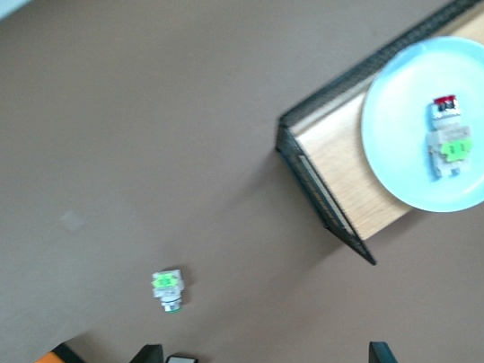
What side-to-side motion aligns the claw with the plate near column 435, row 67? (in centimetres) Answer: right by 16.9 centimetres
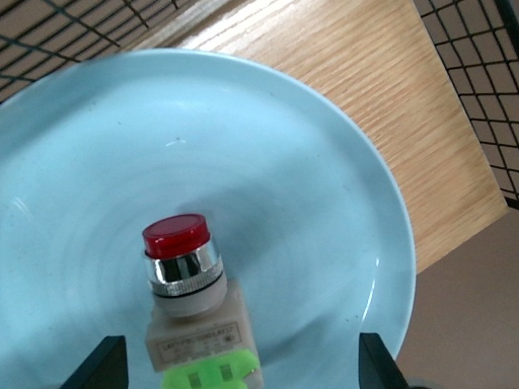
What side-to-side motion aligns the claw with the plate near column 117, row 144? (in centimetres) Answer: left by 4.7 centimetres
